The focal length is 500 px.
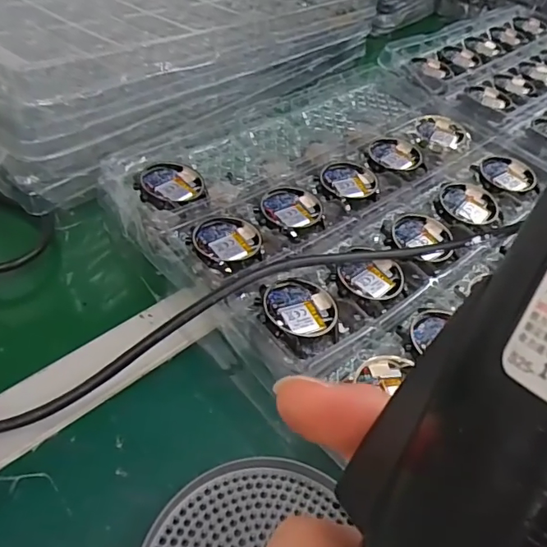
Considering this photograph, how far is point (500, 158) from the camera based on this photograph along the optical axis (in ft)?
1.385

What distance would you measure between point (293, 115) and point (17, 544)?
1.211ft

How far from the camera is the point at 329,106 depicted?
47.1cm

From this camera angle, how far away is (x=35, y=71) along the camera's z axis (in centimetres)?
31.3

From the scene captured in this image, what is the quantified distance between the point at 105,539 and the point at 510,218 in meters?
0.338

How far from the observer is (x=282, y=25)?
49.4cm

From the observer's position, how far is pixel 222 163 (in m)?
0.391

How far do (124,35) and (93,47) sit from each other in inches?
1.16

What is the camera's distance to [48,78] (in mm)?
324

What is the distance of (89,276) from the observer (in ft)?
1.483

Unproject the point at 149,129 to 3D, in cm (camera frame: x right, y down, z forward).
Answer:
(-10.4, -12.1, 41.7)

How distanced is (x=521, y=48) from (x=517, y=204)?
306 millimetres

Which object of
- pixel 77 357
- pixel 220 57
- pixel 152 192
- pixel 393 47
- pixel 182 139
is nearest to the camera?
pixel 77 357

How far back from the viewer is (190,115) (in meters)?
0.449

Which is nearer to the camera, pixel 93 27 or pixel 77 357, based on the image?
pixel 77 357

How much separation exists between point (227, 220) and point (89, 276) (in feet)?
0.583

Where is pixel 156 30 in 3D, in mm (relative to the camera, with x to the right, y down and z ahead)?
(-100, -207, 426)

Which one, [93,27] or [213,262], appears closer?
[213,262]

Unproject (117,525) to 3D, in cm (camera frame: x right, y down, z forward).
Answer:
(-7.7, 12.3, 24.4)

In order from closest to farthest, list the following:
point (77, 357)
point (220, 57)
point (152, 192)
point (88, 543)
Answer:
point (88, 543)
point (77, 357)
point (152, 192)
point (220, 57)

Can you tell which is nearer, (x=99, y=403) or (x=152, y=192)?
(x=99, y=403)

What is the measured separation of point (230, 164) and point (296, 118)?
93mm

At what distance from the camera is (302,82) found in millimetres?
529
